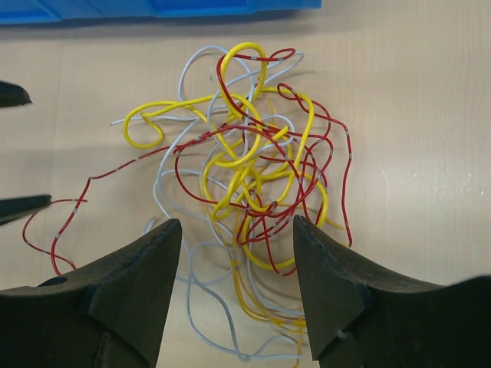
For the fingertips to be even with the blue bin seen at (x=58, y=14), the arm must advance 16.0 centimetres.
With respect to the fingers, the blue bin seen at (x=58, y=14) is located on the left.
